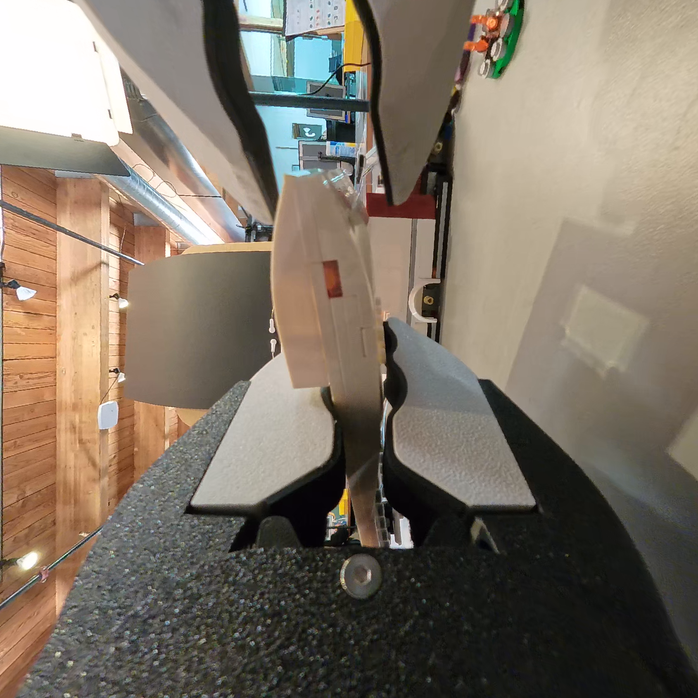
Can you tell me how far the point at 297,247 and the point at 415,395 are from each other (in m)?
0.048

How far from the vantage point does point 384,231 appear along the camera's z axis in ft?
0.753

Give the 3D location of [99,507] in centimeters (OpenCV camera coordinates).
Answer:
(-233.1, 148.4, 322.5)

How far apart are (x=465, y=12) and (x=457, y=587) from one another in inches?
3.90

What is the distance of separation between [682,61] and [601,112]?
0.024 meters

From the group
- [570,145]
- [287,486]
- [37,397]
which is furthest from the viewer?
[37,397]

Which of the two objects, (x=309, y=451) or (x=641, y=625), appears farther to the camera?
(x=309, y=451)

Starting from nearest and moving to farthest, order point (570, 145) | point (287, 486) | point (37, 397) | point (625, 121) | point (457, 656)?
point (457, 656), point (287, 486), point (625, 121), point (570, 145), point (37, 397)

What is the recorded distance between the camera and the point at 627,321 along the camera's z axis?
0.293 feet

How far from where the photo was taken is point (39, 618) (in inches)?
118.15

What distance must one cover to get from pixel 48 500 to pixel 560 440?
4.307m

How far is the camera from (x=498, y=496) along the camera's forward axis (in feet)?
0.208

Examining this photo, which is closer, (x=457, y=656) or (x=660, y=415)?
(x=457, y=656)

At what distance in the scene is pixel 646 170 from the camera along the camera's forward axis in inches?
3.32

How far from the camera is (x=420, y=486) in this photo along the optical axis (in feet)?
0.219

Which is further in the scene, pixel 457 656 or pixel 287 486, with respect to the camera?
pixel 287 486

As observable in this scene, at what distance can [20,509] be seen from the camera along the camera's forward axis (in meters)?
2.856

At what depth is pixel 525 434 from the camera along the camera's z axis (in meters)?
0.076

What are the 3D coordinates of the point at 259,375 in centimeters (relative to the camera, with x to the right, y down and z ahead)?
(-2.6, 0.8, 9.8)

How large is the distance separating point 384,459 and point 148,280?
0.765 m

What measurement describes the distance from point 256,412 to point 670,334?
104mm

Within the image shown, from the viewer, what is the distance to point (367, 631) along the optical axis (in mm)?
44

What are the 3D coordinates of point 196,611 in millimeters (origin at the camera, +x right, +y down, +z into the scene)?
(-21, 36, 47)
